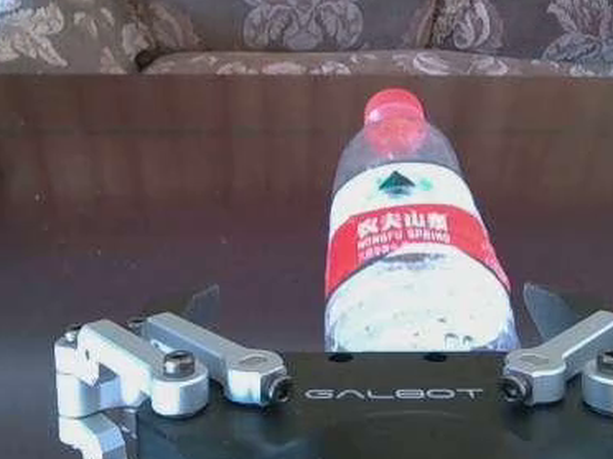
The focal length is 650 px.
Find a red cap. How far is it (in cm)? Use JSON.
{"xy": [394, 114], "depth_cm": 33.6}
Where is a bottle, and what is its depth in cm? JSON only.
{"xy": [416, 278], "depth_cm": 22.6}
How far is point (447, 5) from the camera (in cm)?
138.7
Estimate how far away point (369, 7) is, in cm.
135.2
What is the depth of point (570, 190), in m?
0.360
